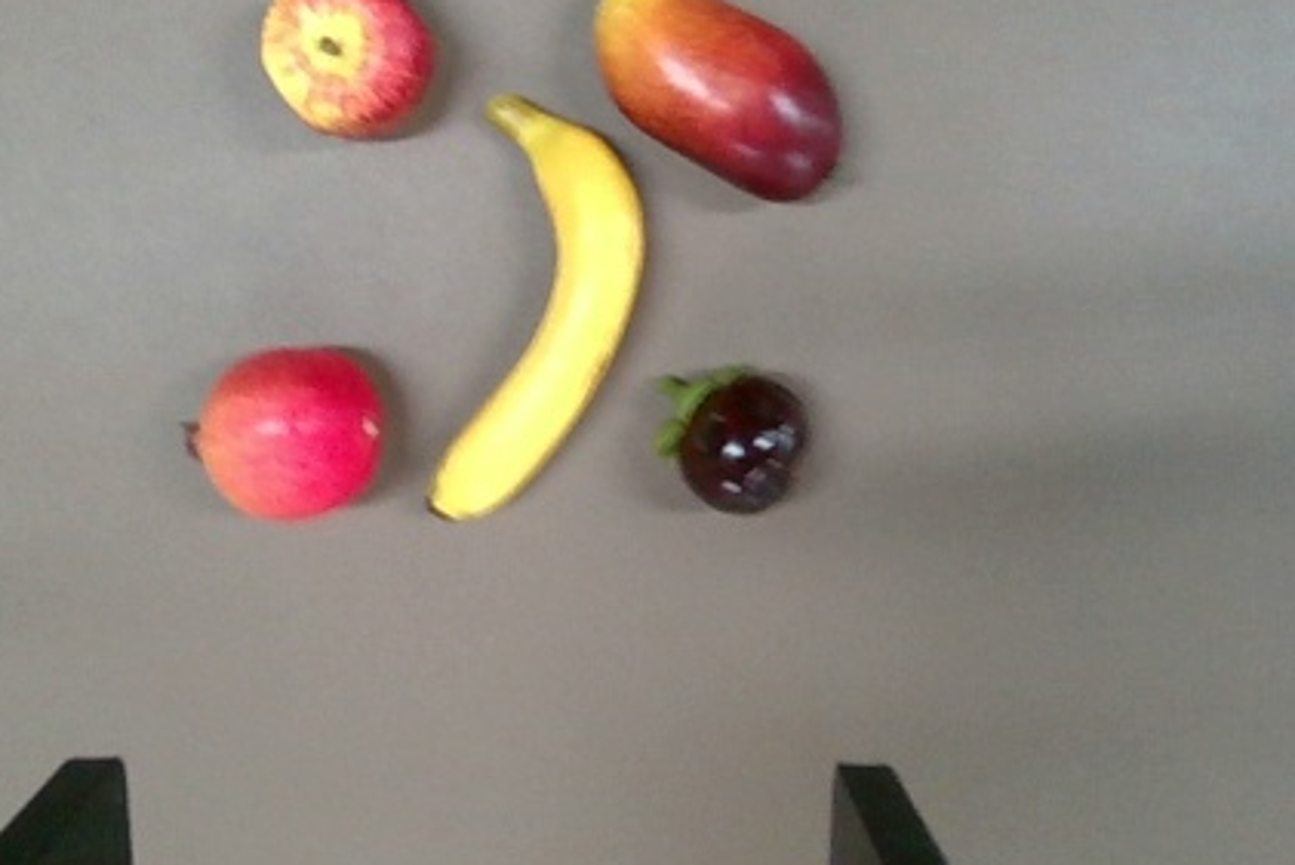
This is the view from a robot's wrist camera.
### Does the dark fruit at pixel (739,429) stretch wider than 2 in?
yes

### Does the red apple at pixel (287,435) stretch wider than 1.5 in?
yes

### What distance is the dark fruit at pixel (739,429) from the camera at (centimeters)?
Estimated at 50.3 cm.

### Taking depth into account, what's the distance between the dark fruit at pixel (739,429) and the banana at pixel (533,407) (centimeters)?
That's roughly 8.9 cm.

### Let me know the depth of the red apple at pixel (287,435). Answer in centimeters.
50.3 cm or so.

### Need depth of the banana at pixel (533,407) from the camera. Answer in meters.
About 0.520 m.

